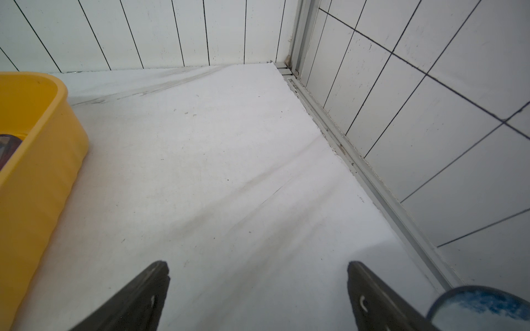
(1) sideways offset the yellow-orange plastic storage box @ (39, 107) vs gripper
[mm]
Solution: left: 238
(2) Compute the distance along the gripper's forward axis from the finger tips to the yellow-orange plastic storage box @ (39, 107). [mm]
Solution: 140
